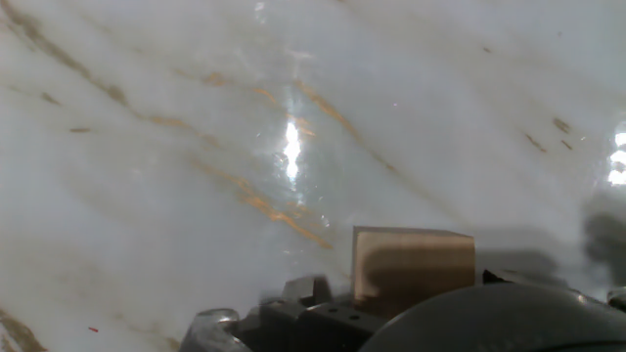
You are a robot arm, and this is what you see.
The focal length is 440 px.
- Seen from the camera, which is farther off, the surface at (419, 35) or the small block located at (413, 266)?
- The surface at (419, 35)
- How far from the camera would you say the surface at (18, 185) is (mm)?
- 238 mm
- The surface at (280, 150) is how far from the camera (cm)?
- 23.7 cm
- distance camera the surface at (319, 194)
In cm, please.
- 23.5 cm
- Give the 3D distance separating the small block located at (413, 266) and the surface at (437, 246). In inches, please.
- 0.5 in
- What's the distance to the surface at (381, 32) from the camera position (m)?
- 0.239 m
